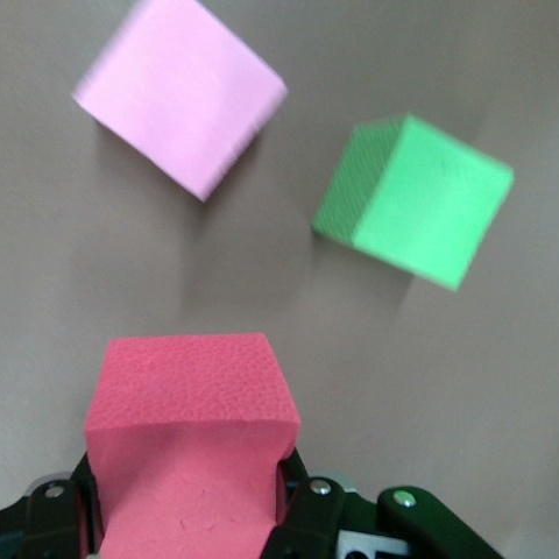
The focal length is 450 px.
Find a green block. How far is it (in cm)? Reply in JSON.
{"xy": [414, 198], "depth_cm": 20.4}
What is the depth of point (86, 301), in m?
0.26
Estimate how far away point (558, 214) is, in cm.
28.3
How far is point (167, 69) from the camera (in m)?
0.18
